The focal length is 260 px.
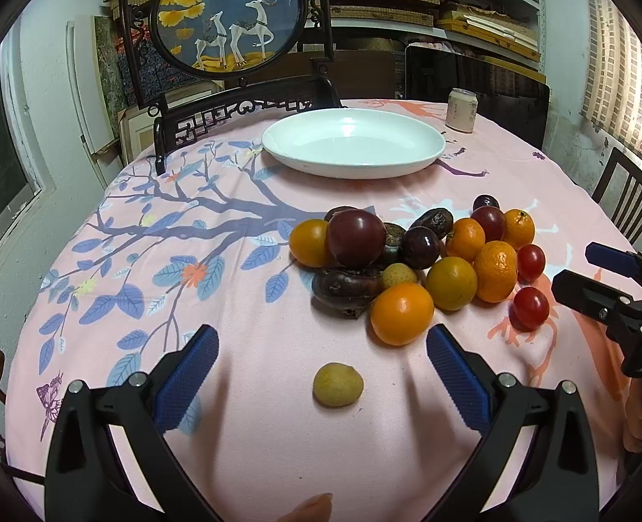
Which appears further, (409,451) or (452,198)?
(452,198)

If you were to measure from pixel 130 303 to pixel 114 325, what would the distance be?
0.086 ft

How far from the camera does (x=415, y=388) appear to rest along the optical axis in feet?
0.428

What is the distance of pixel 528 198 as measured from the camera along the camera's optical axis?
25.8cm

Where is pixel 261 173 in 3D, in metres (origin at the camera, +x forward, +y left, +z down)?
(0.303, 0.075, -0.110)

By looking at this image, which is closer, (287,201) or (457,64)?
(287,201)

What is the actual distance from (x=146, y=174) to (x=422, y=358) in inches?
19.19

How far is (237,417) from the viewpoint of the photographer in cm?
12.2

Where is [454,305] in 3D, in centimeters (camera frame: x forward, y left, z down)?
(15.2, -8.9, 3.0)

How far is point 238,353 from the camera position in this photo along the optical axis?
0.151m

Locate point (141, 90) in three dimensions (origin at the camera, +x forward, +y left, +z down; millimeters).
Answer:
(295, 322, -301)

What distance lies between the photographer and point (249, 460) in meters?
0.105

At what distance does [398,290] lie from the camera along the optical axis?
0.145 metres

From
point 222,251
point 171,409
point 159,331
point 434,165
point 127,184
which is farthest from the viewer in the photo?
point 127,184

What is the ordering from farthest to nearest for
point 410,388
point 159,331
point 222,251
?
point 222,251
point 159,331
point 410,388

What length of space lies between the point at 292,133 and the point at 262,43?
227 mm

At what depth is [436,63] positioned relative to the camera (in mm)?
1984

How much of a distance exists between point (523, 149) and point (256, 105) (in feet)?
1.864

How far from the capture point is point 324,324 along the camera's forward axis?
16.5cm

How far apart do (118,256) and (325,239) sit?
0.234 m

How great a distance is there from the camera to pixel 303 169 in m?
0.265

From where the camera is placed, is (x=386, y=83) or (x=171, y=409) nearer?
(x=171, y=409)

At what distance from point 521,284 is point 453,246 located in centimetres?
7.8
